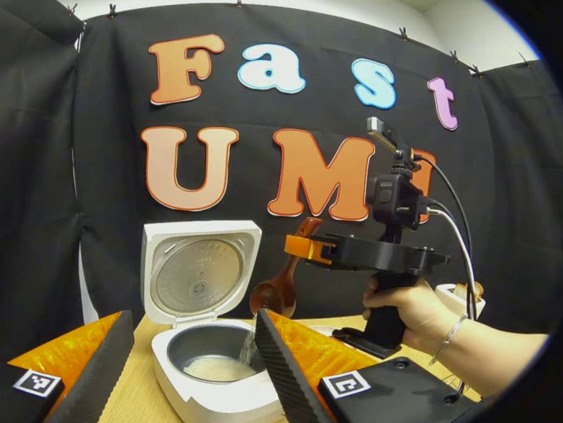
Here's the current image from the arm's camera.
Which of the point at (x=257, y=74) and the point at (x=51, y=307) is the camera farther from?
the point at (x=257, y=74)

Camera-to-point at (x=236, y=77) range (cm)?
78.4 centimeters

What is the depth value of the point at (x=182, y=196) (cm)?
79.4 centimeters

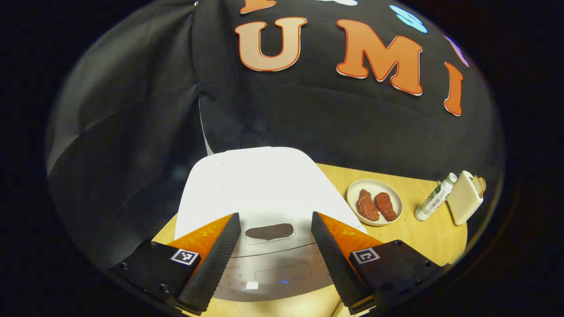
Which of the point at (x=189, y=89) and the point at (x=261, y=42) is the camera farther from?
the point at (x=189, y=89)

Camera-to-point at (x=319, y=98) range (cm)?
51.8 centimeters

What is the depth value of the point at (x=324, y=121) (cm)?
56.3 centimeters

